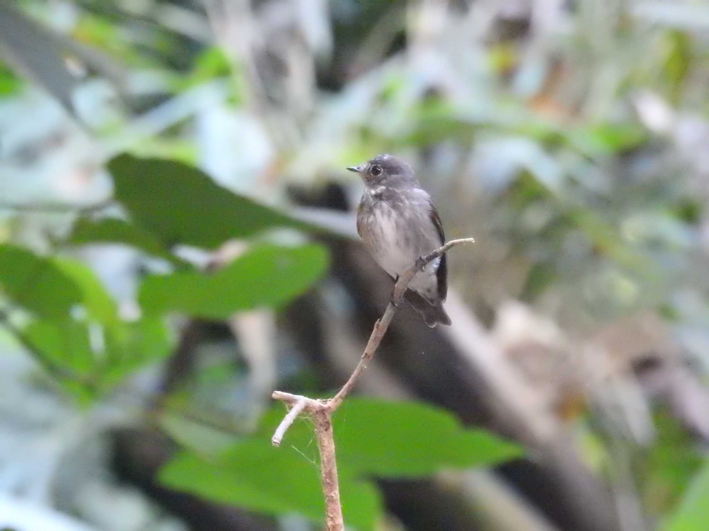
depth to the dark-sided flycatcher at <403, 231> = 75 cm
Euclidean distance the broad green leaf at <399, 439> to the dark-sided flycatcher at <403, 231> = 22 cm
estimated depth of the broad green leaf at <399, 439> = 92 cm
